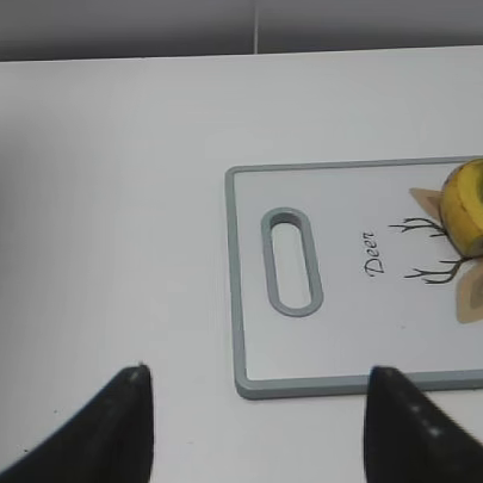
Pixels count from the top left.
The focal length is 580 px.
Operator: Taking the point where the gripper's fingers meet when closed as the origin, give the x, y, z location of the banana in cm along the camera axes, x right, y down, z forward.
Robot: (16.9, -4.5, 31.8)
